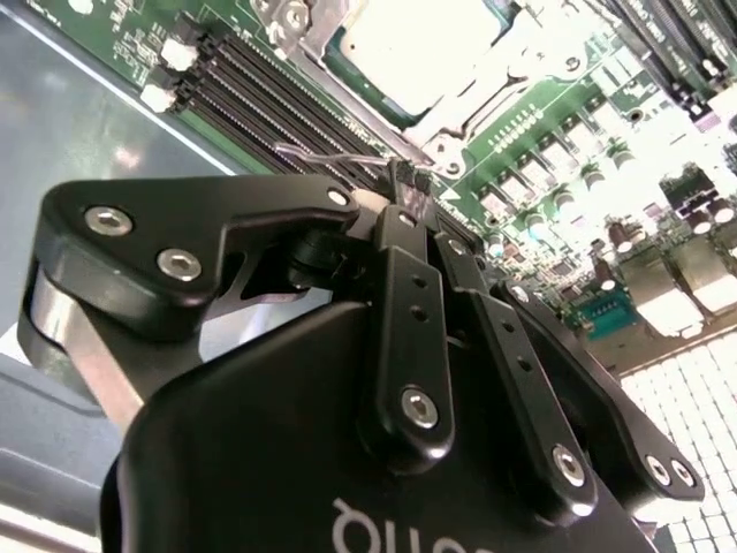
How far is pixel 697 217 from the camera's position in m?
0.181

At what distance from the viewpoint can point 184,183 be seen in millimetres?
92

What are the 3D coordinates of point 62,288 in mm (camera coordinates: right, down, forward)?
(-48, 2, 72)

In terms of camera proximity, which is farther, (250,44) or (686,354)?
(686,354)

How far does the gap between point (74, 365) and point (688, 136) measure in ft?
0.676

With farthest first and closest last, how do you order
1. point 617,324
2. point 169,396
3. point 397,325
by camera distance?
point 617,324 → point 397,325 → point 169,396

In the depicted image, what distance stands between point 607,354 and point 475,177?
11.0 cm

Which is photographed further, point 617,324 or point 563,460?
point 617,324

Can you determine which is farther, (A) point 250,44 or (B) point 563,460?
(A) point 250,44

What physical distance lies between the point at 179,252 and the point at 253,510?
0.043 metres

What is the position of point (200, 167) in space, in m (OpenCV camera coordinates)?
(-0.069, -0.045, 0.192)

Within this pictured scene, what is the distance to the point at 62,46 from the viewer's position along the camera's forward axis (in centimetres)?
17.5

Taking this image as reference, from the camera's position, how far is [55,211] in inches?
2.77

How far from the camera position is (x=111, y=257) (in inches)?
2.71

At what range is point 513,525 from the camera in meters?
0.067

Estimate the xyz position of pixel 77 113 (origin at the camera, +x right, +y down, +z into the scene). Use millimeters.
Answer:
(-106, -59, 166)

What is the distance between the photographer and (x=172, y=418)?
5.7 centimetres

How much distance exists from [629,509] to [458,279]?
6.1 cm

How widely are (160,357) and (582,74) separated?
16.3cm

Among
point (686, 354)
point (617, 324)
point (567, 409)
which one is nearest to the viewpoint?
point (567, 409)

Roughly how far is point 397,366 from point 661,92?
0.154 meters

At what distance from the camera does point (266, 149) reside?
196mm

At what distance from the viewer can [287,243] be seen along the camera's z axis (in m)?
0.114
